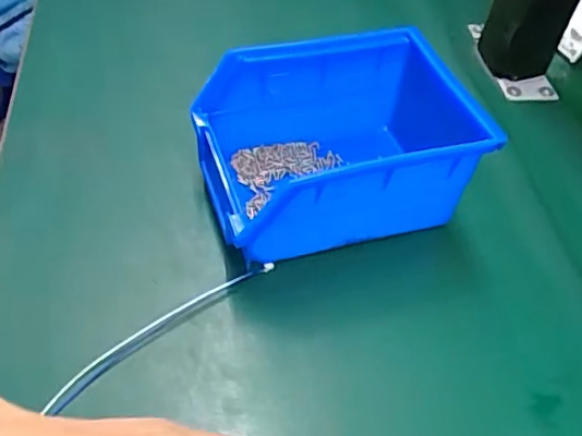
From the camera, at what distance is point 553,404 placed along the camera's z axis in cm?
29.5

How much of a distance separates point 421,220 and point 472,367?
8.6 cm

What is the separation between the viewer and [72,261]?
3.240 ft

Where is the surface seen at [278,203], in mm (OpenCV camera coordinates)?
(-6, -7, 289)

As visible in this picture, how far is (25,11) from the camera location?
798mm

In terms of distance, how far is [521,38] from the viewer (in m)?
0.437

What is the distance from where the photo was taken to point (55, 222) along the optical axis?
0.987m

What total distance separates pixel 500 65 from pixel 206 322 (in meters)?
0.297

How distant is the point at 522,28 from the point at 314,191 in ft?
0.775

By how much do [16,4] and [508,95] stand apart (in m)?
0.644

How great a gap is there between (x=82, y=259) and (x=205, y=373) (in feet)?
2.492

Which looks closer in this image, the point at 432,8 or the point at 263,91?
the point at 263,91

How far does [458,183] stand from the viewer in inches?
12.91

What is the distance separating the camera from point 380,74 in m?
0.378

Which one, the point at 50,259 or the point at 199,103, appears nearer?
the point at 199,103

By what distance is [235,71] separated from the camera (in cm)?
35.1

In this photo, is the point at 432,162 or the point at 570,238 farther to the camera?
the point at 570,238

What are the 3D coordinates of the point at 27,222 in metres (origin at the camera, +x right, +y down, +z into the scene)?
(-0.416, 0.008, 0.978)

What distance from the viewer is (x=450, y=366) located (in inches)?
12.11

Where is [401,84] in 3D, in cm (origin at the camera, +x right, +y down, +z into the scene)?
(6.9, -8.3, 38.6)

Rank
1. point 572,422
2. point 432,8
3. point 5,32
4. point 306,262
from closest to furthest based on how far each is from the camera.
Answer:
point 572,422
point 306,262
point 432,8
point 5,32

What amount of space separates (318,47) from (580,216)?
197mm

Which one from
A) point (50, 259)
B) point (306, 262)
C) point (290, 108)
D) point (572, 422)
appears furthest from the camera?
point (50, 259)
